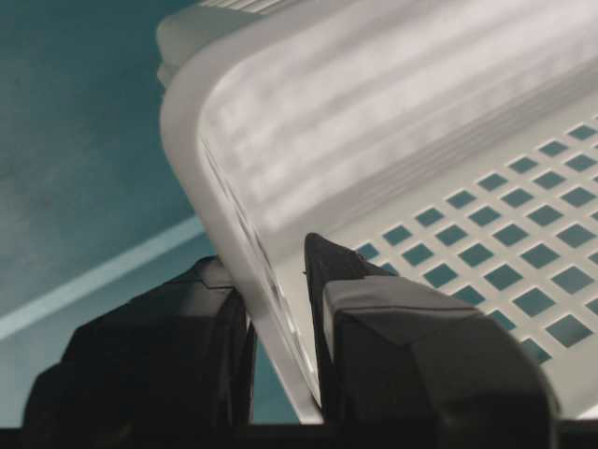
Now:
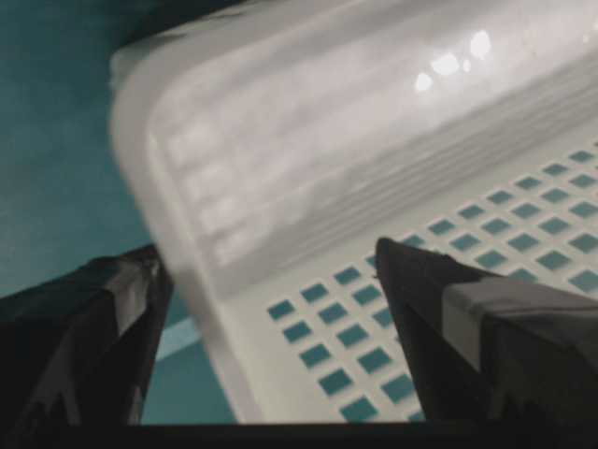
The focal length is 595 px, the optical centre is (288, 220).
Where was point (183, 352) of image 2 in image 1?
[200, 240]
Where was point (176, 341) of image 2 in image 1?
[194, 233]
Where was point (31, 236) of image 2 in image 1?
[100, 166]
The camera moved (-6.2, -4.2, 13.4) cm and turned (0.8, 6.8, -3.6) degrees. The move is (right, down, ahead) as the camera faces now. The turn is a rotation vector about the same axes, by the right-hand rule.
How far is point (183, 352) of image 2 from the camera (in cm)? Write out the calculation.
Same point in image 1: (200, 240)
Lens distortion: small
Without the rotation = (200, 240) rotated by (-0.8, -6.8, 3.6) degrees = (125, 241)
Shift in y = 241 − 352 = -111 px
Pixels from centre = 241 − 220 = 21 px
Depth = (focal length × move down − pixels from centre × move ahead) ÷ shift = (595 × (-4.2) − 21 × 13.4) ÷ (-111) = (-2499 − 281.4) ÷ (-111) = -2780.4 ÷ (-111) = 25.0 cm
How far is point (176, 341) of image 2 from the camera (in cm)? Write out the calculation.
Same point in image 1: (194, 233)
Lens distortion: small
Without the rotation = (194, 233) rotated by (-0.8, -6.8, 3.6) degrees = (119, 233)
Shift in y = 233 − 341 = -108 px
Pixels from centre = 233 − 220 = 13 px
Depth = (focal length × move down − pixels from centre × move ahead) ÷ shift = (595 × (-4.2) − 13 × 13.4) ÷ (-108) = (-2499 − 174.2) ÷ (-108) = -2673.2 ÷ (-108) = 24.8 cm
